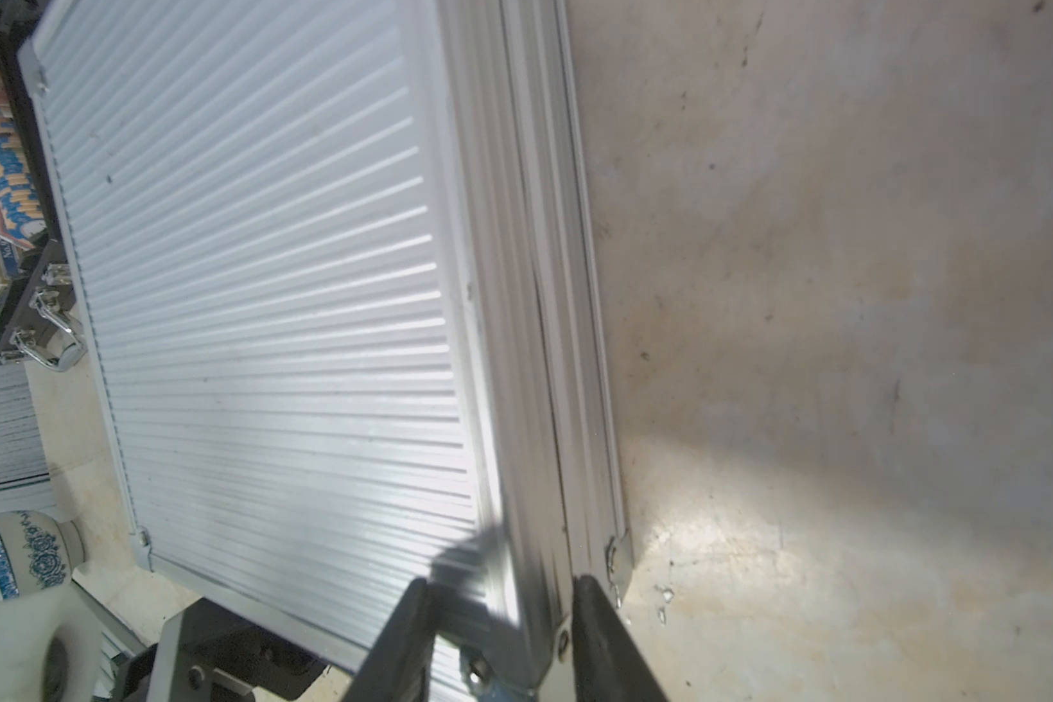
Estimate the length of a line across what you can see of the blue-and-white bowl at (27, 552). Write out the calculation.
True size ≈ 8.0 cm
Opposite edges: (24, 510), (45, 587)
Size in pixels = √((45 - 24)² + (587 - 510)²) = 80 px
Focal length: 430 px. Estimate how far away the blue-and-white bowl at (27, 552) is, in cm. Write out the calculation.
Depth = focal length × true size / size in pixels = 430 × 8.0 / 80 = 43.0 cm
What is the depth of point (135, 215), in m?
0.134
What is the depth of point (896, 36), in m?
0.085
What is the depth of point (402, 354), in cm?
8.4
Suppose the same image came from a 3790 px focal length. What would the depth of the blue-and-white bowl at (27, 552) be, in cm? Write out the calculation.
Depth = focal length × true size / size in pixels = 3790 × 8.0 / 80 = 379.0 cm
